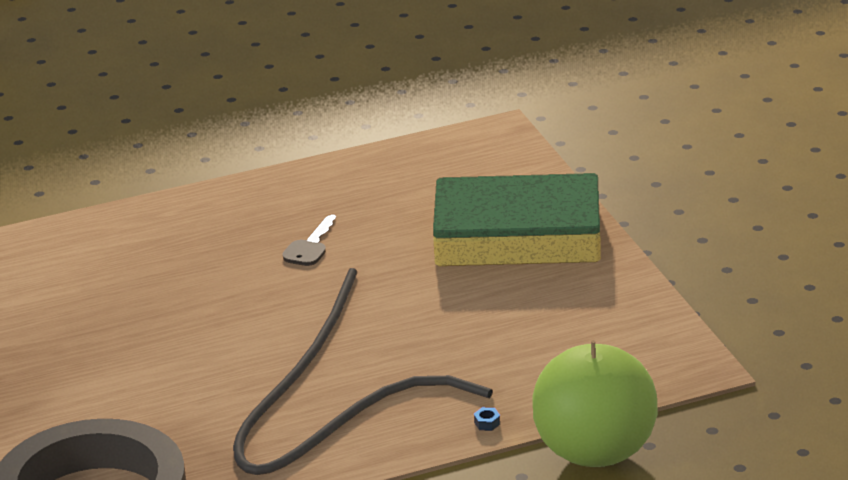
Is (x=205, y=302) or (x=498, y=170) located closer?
(x=205, y=302)

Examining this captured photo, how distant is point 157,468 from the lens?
1.414 meters

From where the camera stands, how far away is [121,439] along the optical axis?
4.695 ft

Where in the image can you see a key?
[308,247]

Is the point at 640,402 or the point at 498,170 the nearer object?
the point at 640,402

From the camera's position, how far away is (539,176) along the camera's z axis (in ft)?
5.379

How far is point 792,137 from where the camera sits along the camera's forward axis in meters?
1.724

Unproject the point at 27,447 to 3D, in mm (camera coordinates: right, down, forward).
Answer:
(-216, 113, 1424)

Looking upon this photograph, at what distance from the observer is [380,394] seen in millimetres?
1483

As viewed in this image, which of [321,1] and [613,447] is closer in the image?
[613,447]

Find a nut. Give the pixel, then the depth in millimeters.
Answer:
(487, 419), 1453 millimeters

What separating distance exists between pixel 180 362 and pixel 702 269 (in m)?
0.323

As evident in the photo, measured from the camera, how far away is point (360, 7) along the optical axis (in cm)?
192.5

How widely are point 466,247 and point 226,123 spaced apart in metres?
0.262

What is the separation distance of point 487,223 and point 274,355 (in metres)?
0.161

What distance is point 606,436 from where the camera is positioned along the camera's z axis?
138.6 cm

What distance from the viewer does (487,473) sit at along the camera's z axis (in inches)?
56.15

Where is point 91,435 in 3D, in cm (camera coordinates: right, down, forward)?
(-18.3, 10.7, 143.3)

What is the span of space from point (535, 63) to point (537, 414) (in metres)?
0.482
